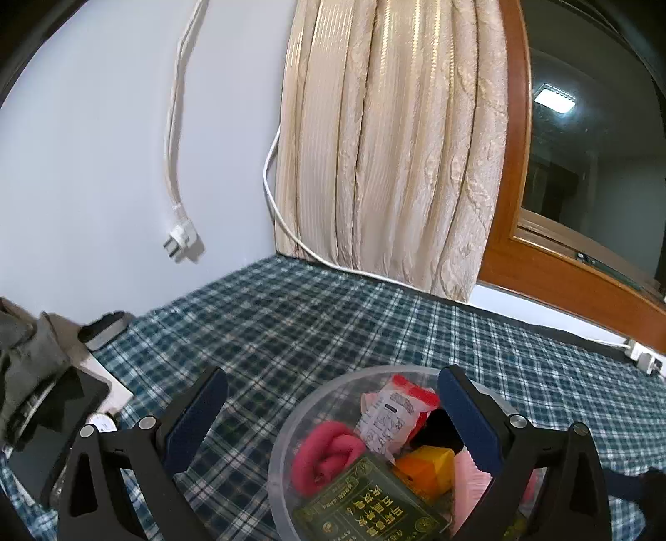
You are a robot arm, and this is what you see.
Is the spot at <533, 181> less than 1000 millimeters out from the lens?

yes

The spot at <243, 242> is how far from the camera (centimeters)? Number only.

48

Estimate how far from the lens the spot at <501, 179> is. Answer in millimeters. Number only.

368

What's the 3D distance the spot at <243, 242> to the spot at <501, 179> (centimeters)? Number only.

51

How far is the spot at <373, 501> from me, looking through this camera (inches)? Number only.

4

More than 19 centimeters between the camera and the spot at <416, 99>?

yes

